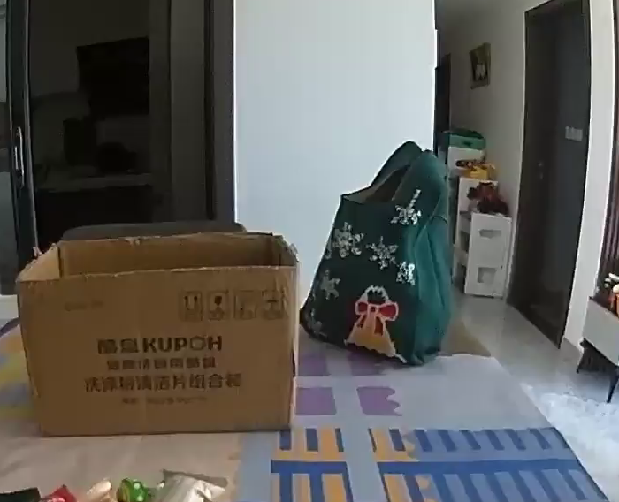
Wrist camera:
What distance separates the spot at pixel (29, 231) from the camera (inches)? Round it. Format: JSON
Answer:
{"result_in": 69}
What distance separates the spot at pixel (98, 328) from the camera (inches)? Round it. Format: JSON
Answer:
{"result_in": 16}
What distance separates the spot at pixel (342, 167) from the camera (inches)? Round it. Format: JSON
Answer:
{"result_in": 65}
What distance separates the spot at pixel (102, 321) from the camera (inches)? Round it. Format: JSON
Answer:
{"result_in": 16}
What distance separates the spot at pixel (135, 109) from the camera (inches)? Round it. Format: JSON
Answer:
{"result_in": 92}
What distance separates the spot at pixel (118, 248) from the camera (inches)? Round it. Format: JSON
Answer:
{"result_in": 21}
